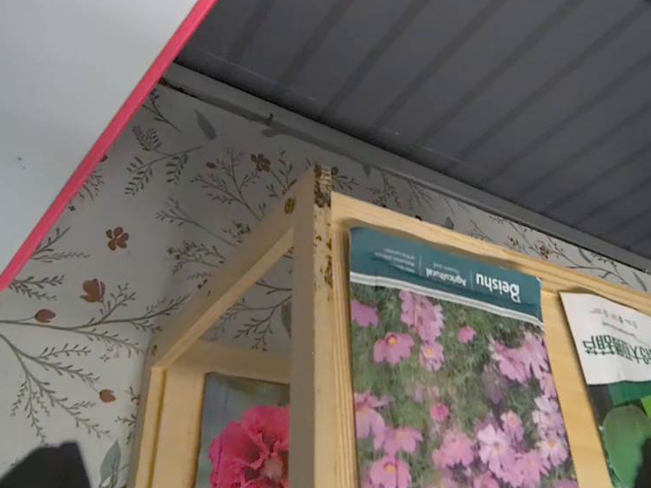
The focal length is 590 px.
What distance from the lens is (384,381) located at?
0.229m

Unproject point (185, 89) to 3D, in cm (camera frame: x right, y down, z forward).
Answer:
(-12.5, -13.2, 51.7)

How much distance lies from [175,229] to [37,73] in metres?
0.193

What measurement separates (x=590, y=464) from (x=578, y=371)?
41 millimetres

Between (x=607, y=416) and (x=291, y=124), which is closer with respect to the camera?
(x=607, y=416)

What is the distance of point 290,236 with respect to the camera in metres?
0.253

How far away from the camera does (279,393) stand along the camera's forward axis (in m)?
0.425

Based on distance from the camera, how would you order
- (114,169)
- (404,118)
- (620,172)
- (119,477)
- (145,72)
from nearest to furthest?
(145,72) → (119,477) → (114,169) → (404,118) → (620,172)

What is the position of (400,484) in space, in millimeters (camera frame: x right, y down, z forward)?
(26, 74, 214)

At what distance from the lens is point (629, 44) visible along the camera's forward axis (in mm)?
509

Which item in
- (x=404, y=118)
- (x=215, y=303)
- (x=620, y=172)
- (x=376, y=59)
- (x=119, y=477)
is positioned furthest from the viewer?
(x=620, y=172)

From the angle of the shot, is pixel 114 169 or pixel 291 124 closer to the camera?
pixel 114 169

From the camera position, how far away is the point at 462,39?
512mm

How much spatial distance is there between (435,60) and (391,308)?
35.2cm

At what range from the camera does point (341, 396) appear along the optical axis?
0.224m

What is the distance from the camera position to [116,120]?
28.3 cm

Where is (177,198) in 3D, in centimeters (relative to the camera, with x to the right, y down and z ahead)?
(-11.6, -3.7, 46.9)

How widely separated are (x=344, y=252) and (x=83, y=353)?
0.223 m

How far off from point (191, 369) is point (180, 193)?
0.448 ft

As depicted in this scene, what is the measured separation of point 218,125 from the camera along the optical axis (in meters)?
0.516

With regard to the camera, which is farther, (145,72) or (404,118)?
(404,118)

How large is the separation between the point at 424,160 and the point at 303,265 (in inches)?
18.04

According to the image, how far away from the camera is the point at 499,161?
0.660 metres
